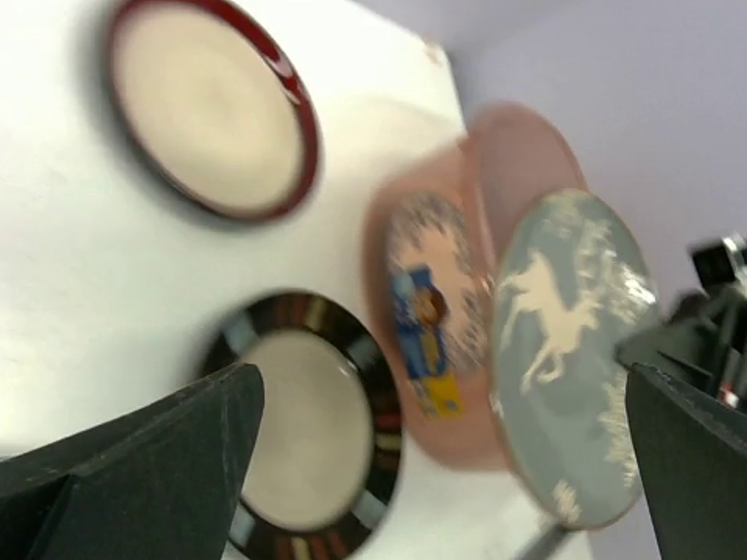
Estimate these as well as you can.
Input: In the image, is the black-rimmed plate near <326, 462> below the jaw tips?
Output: yes
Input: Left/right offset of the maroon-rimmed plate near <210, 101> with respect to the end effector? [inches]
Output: left 8.0 inches
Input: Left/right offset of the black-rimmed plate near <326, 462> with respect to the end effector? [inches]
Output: left 4.4 inches
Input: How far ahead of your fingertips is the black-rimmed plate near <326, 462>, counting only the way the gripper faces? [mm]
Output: 140 millimetres
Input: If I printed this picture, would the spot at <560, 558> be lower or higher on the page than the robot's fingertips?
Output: lower
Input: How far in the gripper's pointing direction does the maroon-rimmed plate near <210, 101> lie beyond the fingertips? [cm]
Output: 36.0 centimetres
